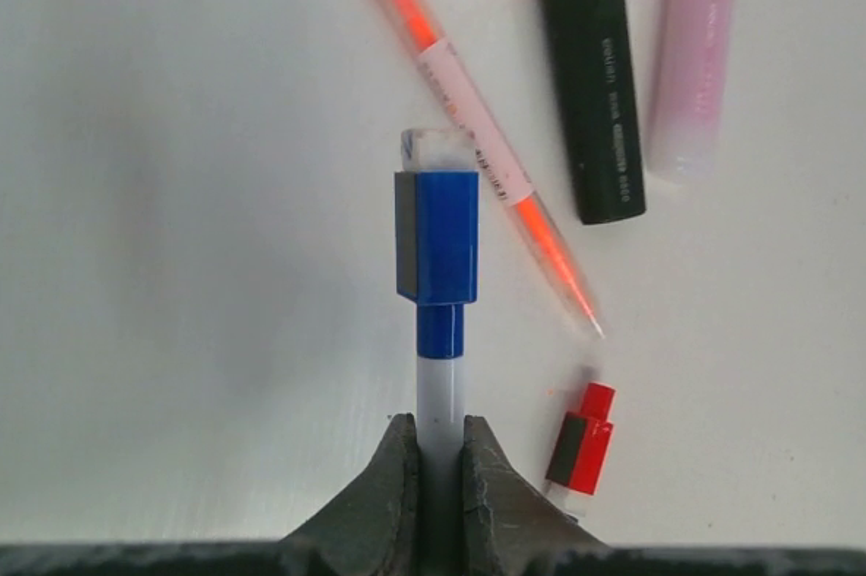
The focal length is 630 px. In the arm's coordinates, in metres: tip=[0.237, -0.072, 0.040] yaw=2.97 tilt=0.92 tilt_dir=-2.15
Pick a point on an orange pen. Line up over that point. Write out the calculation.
Orange pen: at (441, 66)
Where the gripper would land: (390, 409)
Error right in the picture ≈ 0.014 m
Error up in the picture ≈ 0.097 m
Picture right, in the arm's axes = (cos(yaw), sin(yaw)) = (cos(2.97), sin(2.97)) = (-0.985, 0.171)
Picture up, in the arm's axes = (-sin(yaw), cos(yaw)) = (-0.171, -0.985)
Move = error right × picture right + error up × picture up = 0.014 × (-0.985, 0.171) + 0.097 × (-0.171, -0.985) = (-0.030, -0.093) m
New position = tip + move = (0.237, -0.072) + (-0.030, -0.093) = (0.207, -0.165) m
Distance to move = √((-0.030)² + (-0.093)²) = 0.098 m
Lined up to begin with (within 0.02 m)? 0.098 ≥ 0.02, so no
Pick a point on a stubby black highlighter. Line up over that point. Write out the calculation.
Stubby black highlighter: at (587, 84)
Where the gripper would land: (390, 409)
Error right in the picture ≈ 0.057 m
Error up in the picture ≈ 0.096 m
Picture right, in the arm's axes = (cos(yaw), sin(yaw)) = (cos(2.97), sin(2.97)) = (-0.985, 0.171)
Picture up, in the arm's axes = (-sin(yaw), cos(yaw)) = (-0.171, -0.985)
Move = error right × picture right + error up × picture up = 0.057 × (-0.985, 0.171) + 0.096 × (-0.171, -0.985) = (-0.073, -0.085) m
New position = tip + move = (0.237, -0.072) + (-0.073, -0.085) = (0.164, -0.157) m
Distance to move = √((-0.073)² + (-0.085)²) = 0.112 m
Lined up to begin with (within 0.02 m)? 0.112 ≥ 0.02, so no
